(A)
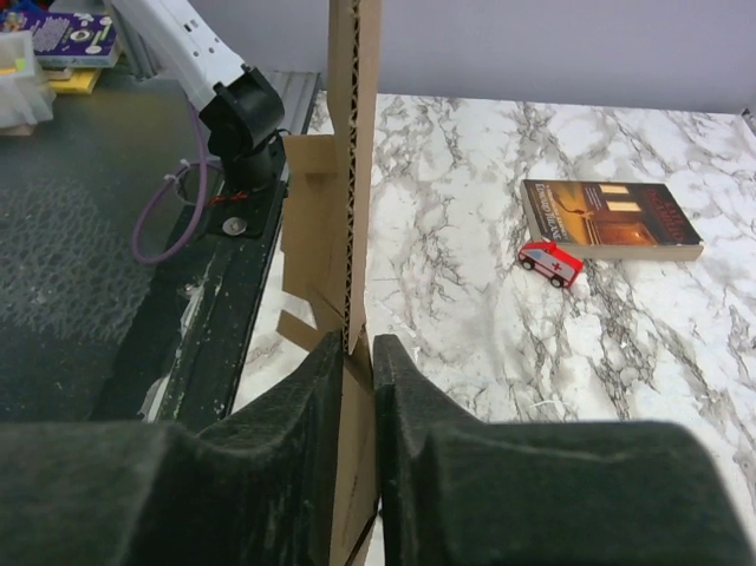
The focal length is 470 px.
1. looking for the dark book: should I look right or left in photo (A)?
right
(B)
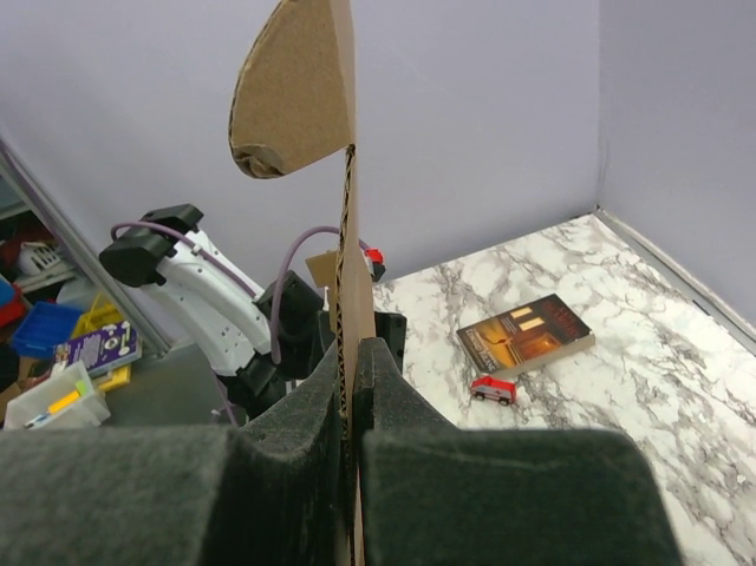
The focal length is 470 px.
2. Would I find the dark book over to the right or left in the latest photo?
right
